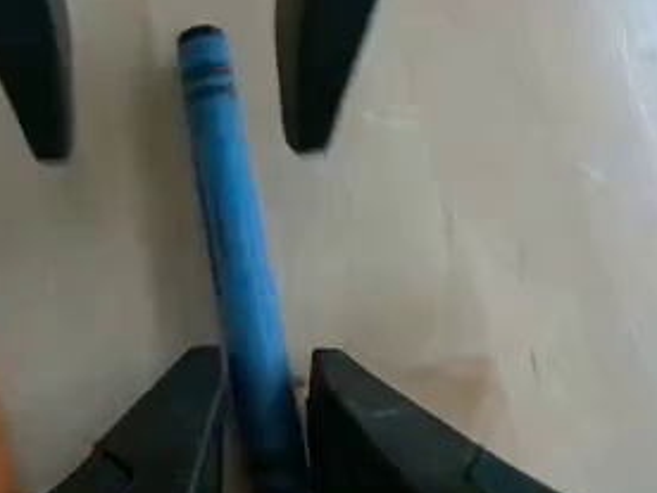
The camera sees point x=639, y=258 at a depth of 0.136 m.
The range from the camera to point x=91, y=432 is 0.105 m.
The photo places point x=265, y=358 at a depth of 0.105 m.
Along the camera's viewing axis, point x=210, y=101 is 0.117 m out.
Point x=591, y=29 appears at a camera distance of 0.152 m.
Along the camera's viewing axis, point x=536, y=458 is 0.119 m out.
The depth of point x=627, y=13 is 0.156 m.
